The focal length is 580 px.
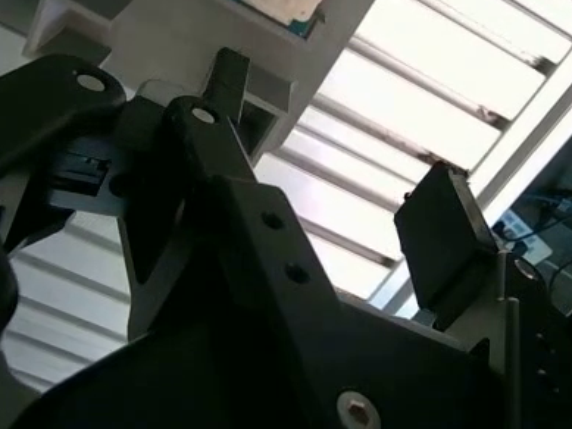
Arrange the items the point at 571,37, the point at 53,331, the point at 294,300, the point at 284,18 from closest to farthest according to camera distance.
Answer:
the point at 294,300
the point at 284,18
the point at 571,37
the point at 53,331

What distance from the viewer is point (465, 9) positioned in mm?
297

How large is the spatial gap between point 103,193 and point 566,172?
1.365m

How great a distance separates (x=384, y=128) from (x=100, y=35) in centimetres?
16.7

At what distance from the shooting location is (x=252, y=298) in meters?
0.076

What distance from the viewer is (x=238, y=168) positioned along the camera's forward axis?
10.1 cm

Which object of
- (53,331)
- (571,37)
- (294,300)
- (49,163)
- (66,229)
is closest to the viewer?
(294,300)

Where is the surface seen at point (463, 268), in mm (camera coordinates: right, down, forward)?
(38, 11, 126)

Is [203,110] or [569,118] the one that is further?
[569,118]

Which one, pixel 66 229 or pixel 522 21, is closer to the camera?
pixel 522 21

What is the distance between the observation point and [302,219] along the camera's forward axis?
375 millimetres

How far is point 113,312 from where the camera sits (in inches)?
16.98

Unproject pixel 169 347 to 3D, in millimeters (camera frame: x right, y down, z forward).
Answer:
(-14, 16, 74)

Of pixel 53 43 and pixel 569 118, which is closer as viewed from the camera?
pixel 53 43

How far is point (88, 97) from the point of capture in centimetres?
9.9

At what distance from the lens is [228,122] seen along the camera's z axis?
0.114m

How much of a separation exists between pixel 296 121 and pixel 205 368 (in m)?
0.269

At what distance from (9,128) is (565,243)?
1475mm

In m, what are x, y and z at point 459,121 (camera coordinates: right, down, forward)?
(0.101, -0.054, 0.333)

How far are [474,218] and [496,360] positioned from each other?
0.049 m

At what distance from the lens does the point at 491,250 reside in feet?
0.409

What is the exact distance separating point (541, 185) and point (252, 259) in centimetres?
137.3

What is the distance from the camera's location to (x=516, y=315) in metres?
0.098
